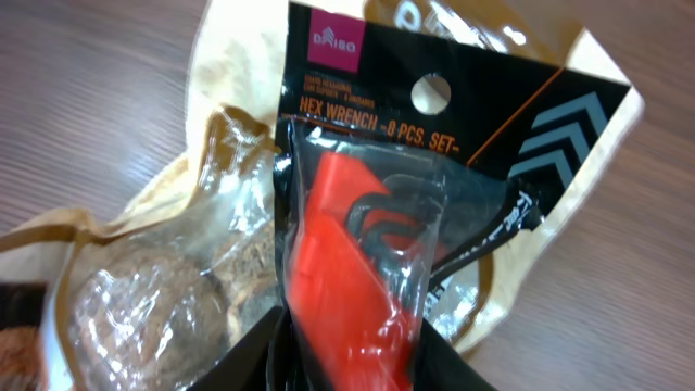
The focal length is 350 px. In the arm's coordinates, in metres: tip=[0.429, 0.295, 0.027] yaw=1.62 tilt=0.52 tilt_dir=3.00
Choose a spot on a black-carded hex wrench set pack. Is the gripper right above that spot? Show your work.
Black-carded hex wrench set pack: pixel (369, 206)
Going straight down, the gripper lands at: (343, 323)
Gap right in the picture ≈ 0.005 m
Gap up in the picture ≈ 0.031 m
Picture right, in the arm's axes = (cos(yaw), sin(yaw)) = (cos(1.62), sin(1.62)) = (-0.049, 0.999)
Picture up, in the arm's axes = (-sin(yaw), cos(yaw)) = (-0.999, -0.049)
Move = gap right × picture right + gap up × picture up = 0.005 × (-0.049, 0.999) + 0.031 × (-0.999, -0.049) = (-0.031, 0.003) m
Target = tip + move = (0.429, 0.295) + (-0.031, 0.003) = (0.398, 0.298) m
Length of the move = √((-0.031)² + 0.003²) = 0.031 m
Lined up (within 0.02 m)? 0.031 ≥ 0.02, so no
